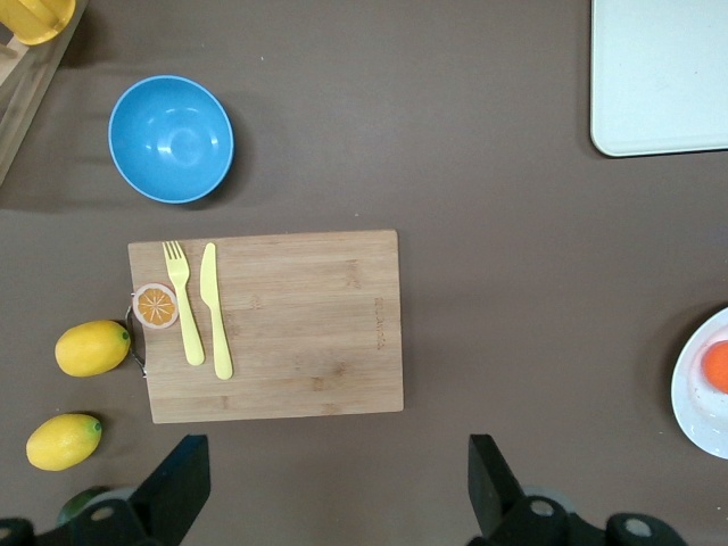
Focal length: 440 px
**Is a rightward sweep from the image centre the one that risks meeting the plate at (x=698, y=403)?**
yes

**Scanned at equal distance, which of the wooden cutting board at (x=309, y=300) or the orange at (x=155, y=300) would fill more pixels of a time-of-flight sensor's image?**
the wooden cutting board

